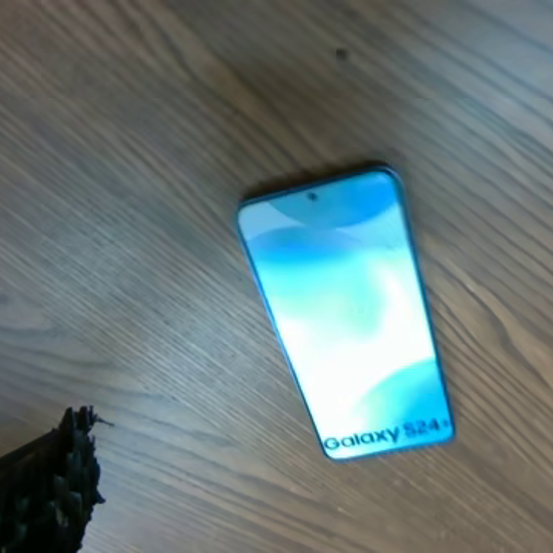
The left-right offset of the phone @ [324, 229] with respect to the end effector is 5 millimeters left.
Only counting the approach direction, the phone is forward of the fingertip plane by 139 millimeters.
